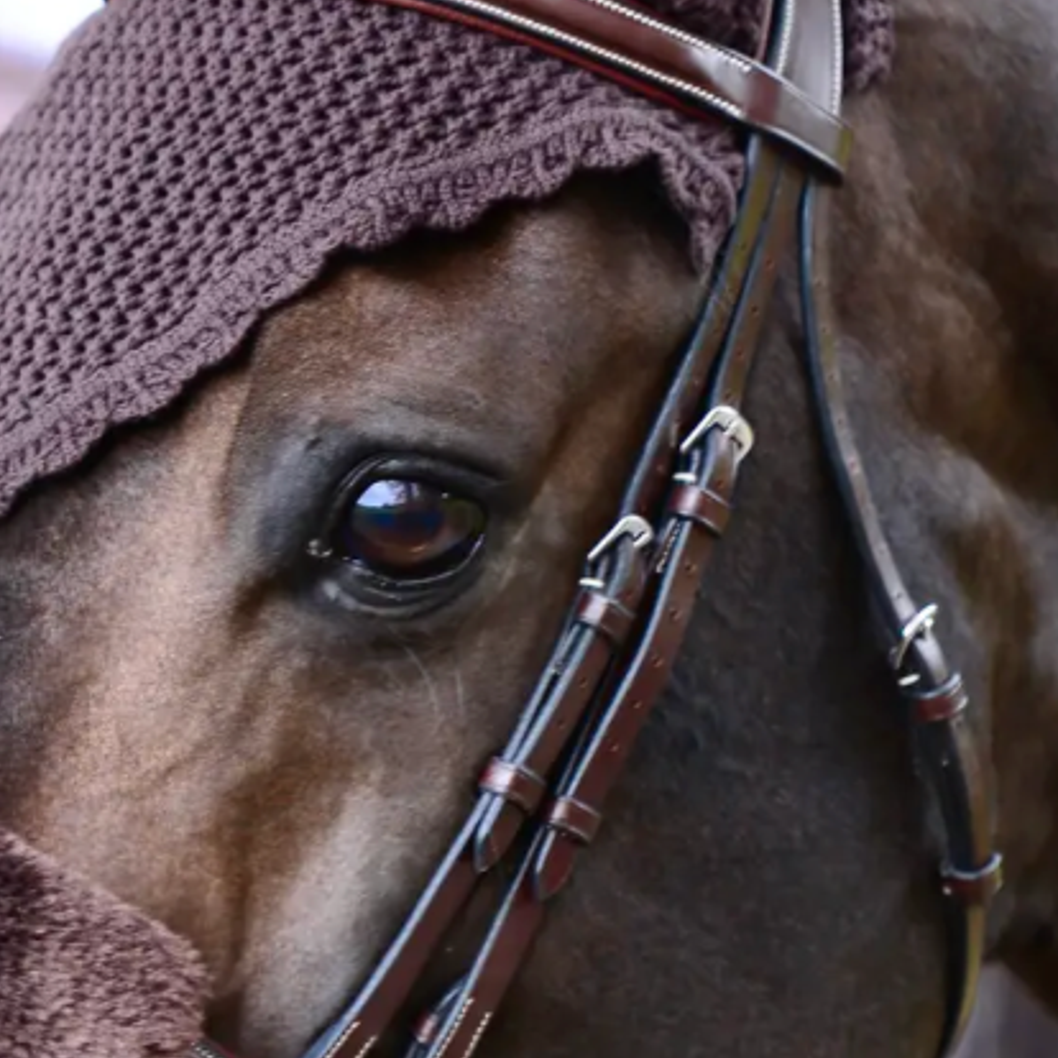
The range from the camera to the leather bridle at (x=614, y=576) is 1.28 m.
